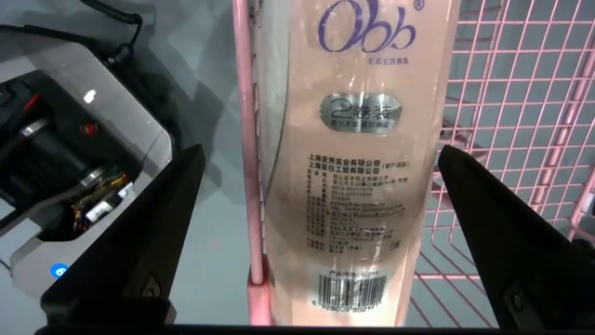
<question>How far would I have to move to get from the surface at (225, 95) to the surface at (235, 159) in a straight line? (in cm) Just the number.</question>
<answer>18.2</answer>
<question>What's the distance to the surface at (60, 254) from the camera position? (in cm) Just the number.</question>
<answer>70.5</answer>
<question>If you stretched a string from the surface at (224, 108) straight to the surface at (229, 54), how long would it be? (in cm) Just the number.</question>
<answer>13.9</answer>
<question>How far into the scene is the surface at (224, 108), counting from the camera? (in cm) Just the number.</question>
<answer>82.1</answer>
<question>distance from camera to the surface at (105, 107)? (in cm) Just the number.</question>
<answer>60.4</answer>
